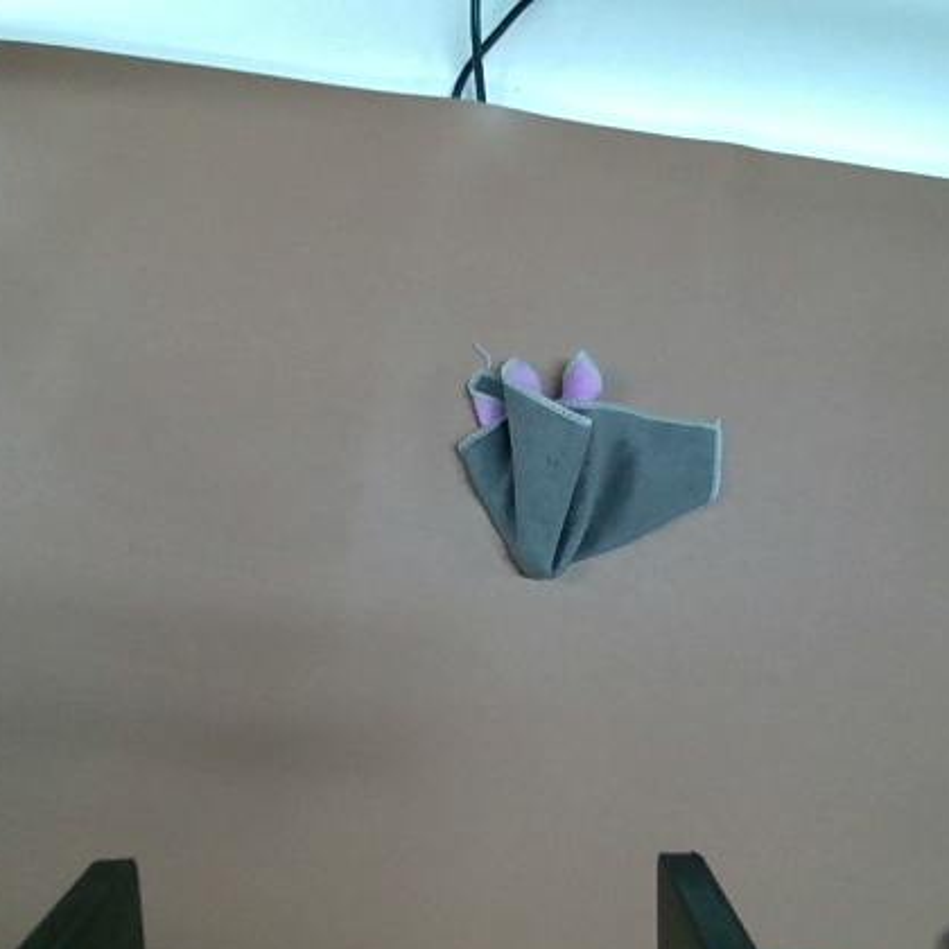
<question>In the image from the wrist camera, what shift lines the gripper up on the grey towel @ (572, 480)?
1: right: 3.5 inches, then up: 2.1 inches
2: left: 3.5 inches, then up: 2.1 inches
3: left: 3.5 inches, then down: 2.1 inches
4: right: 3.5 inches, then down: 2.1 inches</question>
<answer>1: right: 3.5 inches, then up: 2.1 inches</answer>
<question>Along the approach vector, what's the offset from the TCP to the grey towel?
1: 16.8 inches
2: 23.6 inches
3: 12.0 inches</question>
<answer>1: 16.8 inches</answer>
